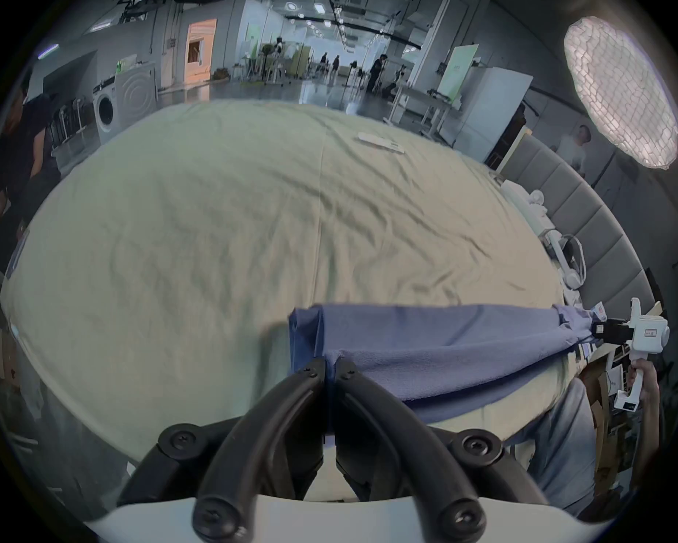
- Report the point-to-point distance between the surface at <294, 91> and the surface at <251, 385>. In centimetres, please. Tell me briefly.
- Looks like 496.6 centimeters.
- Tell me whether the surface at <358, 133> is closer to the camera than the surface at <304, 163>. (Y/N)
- N.
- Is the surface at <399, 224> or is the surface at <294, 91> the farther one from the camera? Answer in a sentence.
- The surface at <294, 91> is deeper.
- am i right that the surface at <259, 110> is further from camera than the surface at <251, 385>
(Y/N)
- Y.
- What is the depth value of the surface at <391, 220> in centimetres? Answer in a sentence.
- The depth is 33.4 centimeters.
